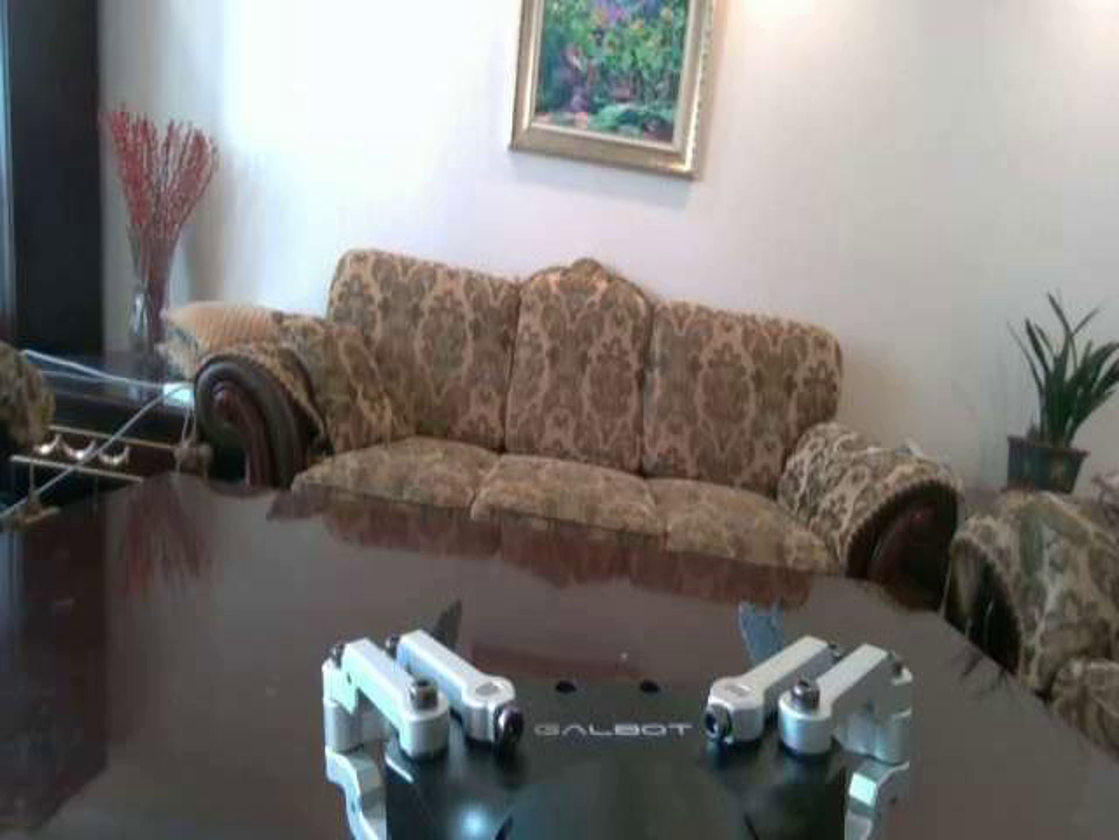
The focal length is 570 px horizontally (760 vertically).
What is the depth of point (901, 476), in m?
1.621
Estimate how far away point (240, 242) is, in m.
2.555
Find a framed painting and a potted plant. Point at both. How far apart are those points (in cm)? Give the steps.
Framed painting: pixel (612, 74), depth ≈ 243.0 cm
Potted plant: pixel (1074, 377), depth ≈ 224.2 cm
Offset in the image plane ≈ 207.2 cm
Depth offset = 243.0 - 224.2 = 18.8 cm
Total distance = sqrt(offset in the image plane^2 + depth offset^2) = sqrt(207.2^2 + 18.8^2) = 208.1 cm
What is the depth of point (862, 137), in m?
2.438
